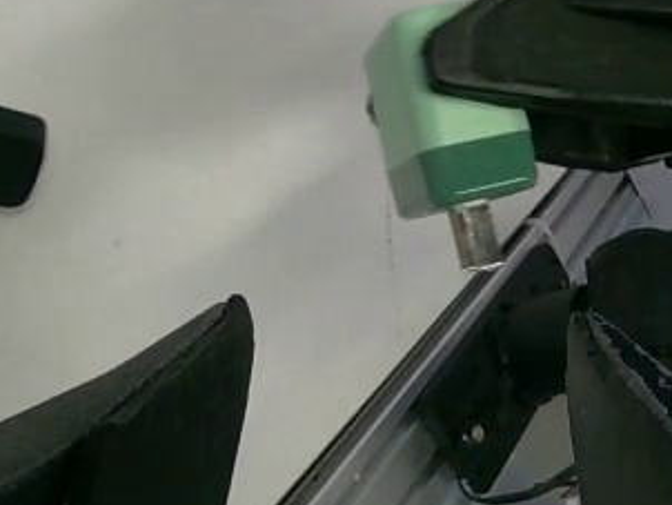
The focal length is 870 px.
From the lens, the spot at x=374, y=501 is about 45 cm away.
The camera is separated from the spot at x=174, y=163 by 42 cm.
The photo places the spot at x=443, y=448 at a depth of 49 cm.
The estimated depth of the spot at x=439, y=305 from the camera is 53 cm.
